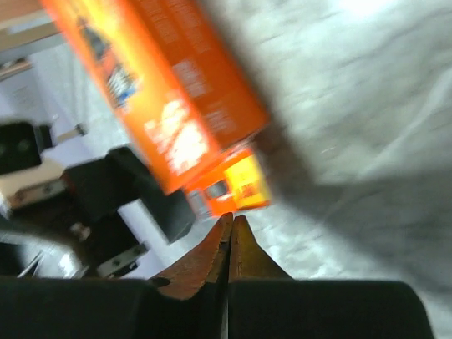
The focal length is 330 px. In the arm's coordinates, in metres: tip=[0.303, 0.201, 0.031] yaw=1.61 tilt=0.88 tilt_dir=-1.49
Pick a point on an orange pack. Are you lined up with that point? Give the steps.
Orange pack: pixel (143, 38)
Where the gripper would land if lowered vertically: (268, 198)
Error right in the picture ≈ -0.041 m
Error up in the picture ≈ 0.072 m
Picture right, in the arm's axes = (cos(yaw), sin(yaw)) = (cos(1.61), sin(1.61)) = (-0.039, 0.999)
Picture up, in the arm's axes = (-sin(yaw), cos(yaw)) = (-0.999, -0.039)
Move = error right × picture right + error up × picture up = -0.041 × (-0.039, 0.999) + 0.072 × (-0.999, -0.039) = (-0.070, -0.044) m
New position = tip + move = (0.303, 0.201) + (-0.070, -0.044) = (0.233, 0.157) m
Length of the move = √((-0.070)² + (-0.044)²) = 0.083 m
Lined up (within 0.02 m)? 0.083 ≥ 0.02, so no
